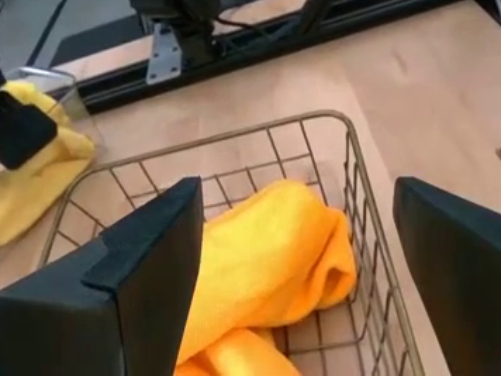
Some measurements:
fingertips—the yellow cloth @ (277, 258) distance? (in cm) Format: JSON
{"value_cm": 20.8}

